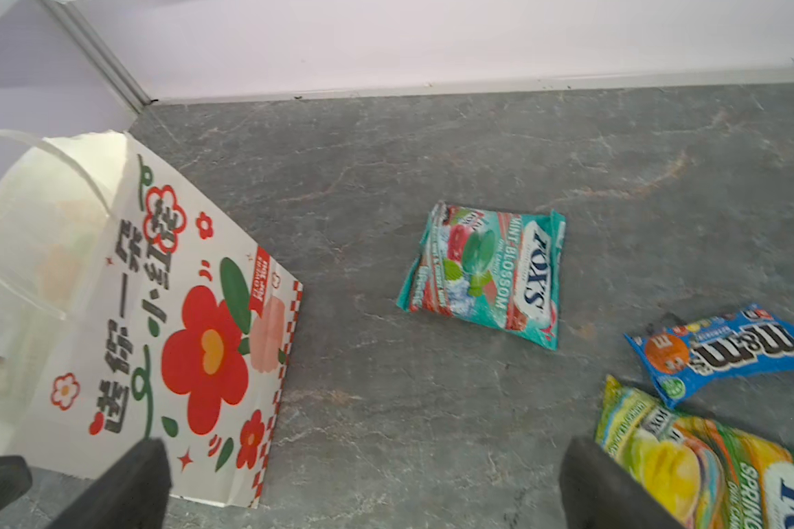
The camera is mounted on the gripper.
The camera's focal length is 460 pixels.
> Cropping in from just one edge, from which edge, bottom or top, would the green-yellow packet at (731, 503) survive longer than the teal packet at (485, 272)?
top
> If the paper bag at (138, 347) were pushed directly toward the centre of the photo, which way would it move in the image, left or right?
right
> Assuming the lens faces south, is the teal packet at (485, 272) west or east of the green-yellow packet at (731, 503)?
east
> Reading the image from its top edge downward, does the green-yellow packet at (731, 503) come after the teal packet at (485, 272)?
yes
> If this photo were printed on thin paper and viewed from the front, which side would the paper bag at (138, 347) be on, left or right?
left
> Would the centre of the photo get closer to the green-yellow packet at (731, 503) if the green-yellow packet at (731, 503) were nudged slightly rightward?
no
